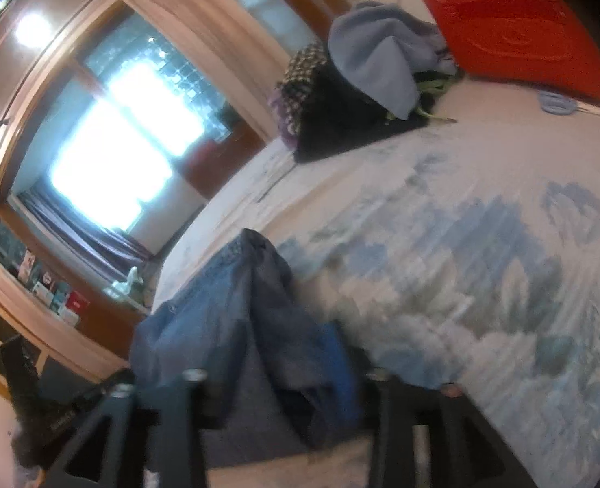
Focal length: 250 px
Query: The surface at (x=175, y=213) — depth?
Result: 3.32 metres.
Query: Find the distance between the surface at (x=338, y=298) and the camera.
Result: 0.19 metres.
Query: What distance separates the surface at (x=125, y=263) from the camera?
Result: 3.07 metres.
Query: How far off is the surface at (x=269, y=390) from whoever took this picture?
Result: 0.12 metres.
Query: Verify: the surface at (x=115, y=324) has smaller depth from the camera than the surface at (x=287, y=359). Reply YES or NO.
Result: NO.
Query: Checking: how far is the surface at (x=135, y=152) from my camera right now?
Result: 2.59 metres.
